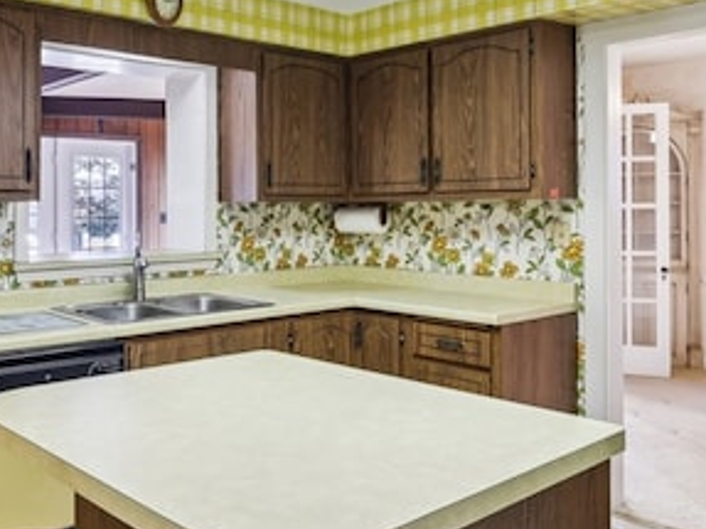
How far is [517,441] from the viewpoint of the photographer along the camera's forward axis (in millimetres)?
1465

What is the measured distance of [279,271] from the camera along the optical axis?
4.18 m

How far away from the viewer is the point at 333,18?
13.6 ft

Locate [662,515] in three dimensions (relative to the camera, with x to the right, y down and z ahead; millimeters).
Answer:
(1251, 1027, 3619)

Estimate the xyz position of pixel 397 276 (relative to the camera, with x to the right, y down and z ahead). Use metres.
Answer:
(0.21, 0.05, 4.34)

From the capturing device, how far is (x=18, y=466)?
8.35 feet

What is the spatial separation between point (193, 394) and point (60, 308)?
171 centimetres

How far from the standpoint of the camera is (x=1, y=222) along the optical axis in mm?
3002

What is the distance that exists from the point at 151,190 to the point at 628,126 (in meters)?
3.91

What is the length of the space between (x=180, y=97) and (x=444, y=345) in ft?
5.86

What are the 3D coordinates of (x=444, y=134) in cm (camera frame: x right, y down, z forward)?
(41, -63, 376)

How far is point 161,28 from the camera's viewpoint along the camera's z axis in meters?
3.33

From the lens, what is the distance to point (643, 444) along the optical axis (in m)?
4.58

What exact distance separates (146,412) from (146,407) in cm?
4

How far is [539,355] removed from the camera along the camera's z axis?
139 inches

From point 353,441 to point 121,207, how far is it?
5.68 meters

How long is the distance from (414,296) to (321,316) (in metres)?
0.56

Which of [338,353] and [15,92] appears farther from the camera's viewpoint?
[338,353]

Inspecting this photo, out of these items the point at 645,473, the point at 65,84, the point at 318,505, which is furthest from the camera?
the point at 65,84

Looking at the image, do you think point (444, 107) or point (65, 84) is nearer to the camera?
point (444, 107)

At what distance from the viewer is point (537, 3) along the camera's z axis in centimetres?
343

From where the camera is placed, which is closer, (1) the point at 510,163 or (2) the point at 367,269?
(1) the point at 510,163

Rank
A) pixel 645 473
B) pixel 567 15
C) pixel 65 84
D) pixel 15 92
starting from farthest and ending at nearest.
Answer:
pixel 65 84
pixel 645 473
pixel 567 15
pixel 15 92
